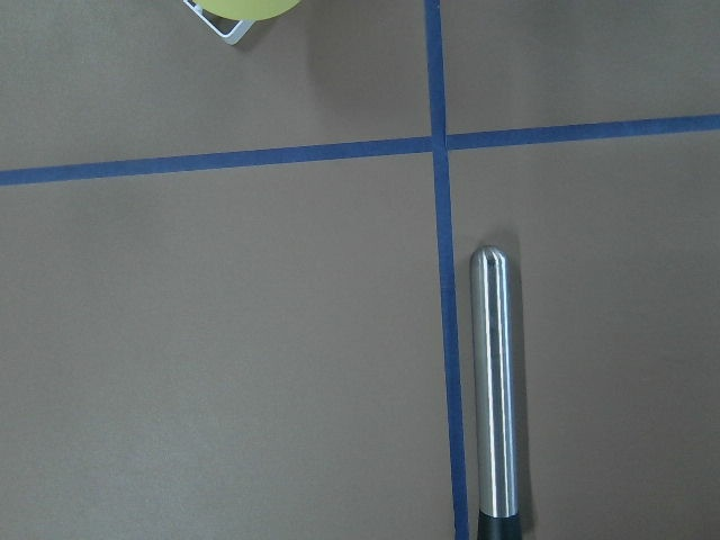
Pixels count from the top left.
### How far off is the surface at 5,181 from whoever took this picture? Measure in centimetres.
Looks like 35 centimetres.

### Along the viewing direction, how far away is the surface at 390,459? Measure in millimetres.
Roughly 359 millimetres from the viewpoint.

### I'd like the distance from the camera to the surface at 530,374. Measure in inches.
Its depth is about 14 inches.

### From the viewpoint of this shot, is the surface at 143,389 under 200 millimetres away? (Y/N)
N

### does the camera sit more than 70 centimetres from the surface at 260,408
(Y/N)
N

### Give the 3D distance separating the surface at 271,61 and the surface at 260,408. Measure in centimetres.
About 23 centimetres apart.

